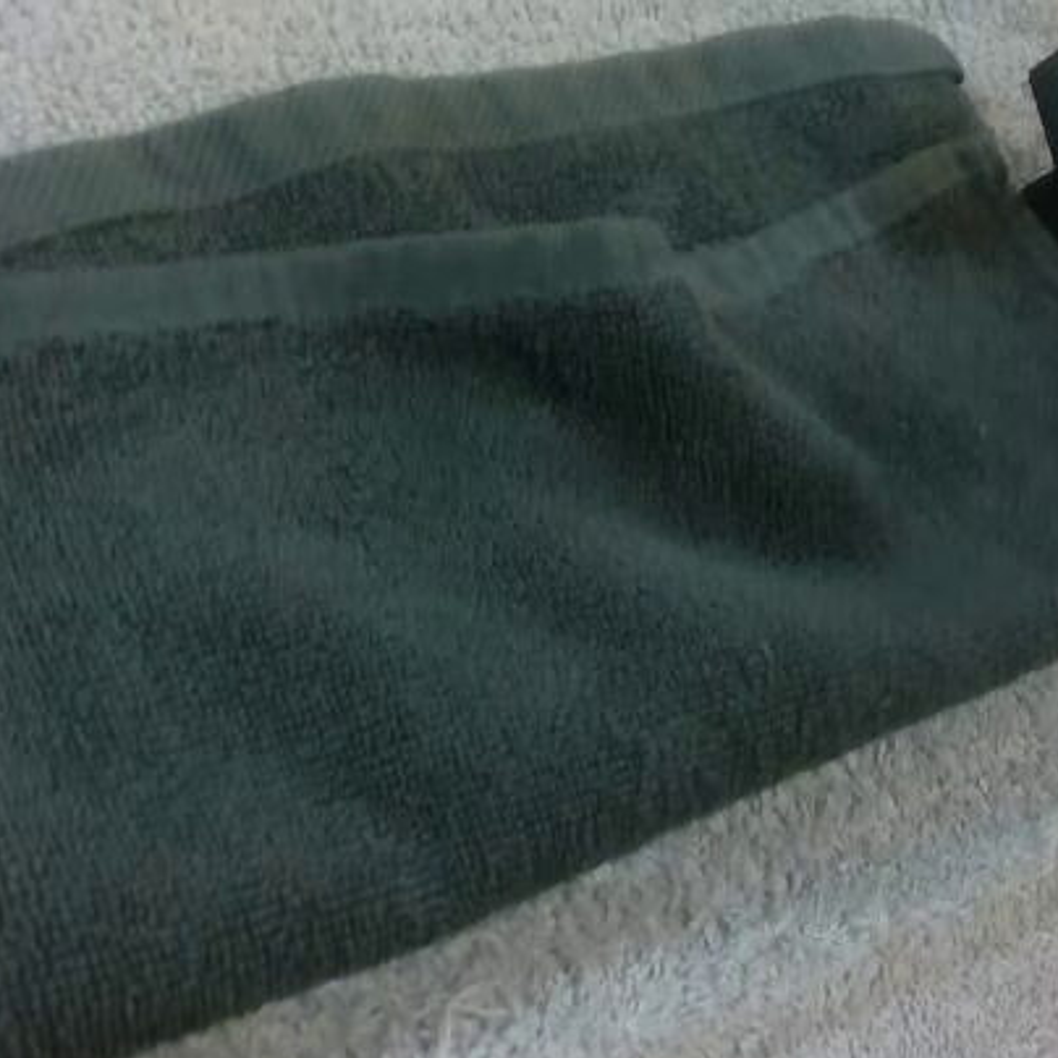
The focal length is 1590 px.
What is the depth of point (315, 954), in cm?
23.5
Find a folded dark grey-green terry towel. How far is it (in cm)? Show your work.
Location: (501, 525)
Opposite edges: (341, 79), (631, 846)
Apparent size = sqrt((631 - 341)**2 + (846 - 79)**2) = 820 px
Real size ~ 14.7 cm
Depth = focal length * real size / apparent size = 1590 * 14.7 / 820 = 28.5 cm
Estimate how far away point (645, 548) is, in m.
0.283
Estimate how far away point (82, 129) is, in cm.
26.2
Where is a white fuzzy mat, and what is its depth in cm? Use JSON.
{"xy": [1022, 996], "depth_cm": 30.4}
